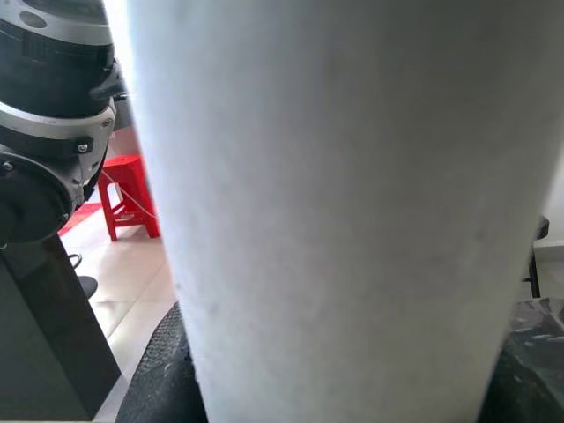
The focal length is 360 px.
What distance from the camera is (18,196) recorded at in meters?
0.205

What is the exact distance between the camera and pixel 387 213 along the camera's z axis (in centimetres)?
4.5

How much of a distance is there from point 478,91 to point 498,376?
5.2cm

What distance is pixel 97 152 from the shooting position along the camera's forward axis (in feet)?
0.743

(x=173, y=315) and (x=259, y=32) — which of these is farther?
(x=173, y=315)

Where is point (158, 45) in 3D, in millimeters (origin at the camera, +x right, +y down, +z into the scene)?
(-15, -19, 42)

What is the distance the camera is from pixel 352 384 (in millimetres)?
56

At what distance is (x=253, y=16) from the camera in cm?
3.9

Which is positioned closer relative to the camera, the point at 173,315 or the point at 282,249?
the point at 282,249

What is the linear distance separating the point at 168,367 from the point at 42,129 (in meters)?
0.189

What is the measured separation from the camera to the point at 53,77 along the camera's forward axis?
0.600ft

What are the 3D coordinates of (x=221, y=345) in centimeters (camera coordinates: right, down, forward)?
(-1.0, 2.2, 5.8)

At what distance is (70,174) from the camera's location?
0.217 m

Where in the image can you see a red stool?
[123, 199]

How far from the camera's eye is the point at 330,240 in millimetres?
47

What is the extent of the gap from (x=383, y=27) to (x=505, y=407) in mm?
64
